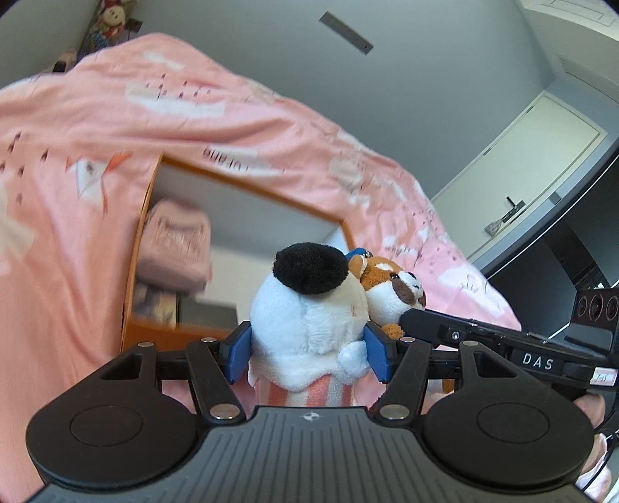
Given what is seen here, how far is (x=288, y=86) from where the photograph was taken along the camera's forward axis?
175.9 cm

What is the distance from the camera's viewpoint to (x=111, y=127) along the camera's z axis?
33.6 centimetres

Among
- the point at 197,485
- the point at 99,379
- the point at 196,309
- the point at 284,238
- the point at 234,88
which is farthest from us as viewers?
the point at 234,88

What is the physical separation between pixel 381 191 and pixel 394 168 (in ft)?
1.295

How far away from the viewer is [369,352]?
12.0 centimetres

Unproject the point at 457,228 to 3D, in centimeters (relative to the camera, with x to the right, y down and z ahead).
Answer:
(129.7, -26.2, 232.1)

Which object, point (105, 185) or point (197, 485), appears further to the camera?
point (105, 185)

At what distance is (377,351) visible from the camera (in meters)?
0.110

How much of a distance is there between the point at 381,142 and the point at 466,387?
2363mm

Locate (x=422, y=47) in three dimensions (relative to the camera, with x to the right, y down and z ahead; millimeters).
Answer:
(812, -1526, 1565)

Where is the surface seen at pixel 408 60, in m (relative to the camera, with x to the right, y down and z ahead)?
(0.709, -1.434, 1.649)

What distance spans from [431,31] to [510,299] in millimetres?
2092

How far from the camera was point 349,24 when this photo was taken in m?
1.457

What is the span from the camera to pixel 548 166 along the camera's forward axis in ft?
5.354

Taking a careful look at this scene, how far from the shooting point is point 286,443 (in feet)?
0.166

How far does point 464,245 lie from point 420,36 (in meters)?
1.726

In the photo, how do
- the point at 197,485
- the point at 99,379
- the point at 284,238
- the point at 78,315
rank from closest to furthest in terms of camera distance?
the point at 197,485, the point at 99,379, the point at 78,315, the point at 284,238

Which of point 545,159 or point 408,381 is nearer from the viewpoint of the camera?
point 408,381

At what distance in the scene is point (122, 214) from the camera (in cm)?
32.2

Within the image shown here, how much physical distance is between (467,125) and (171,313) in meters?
2.615

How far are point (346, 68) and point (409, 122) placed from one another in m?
0.682

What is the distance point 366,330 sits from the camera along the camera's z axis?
0.129m

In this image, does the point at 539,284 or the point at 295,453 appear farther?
the point at 539,284
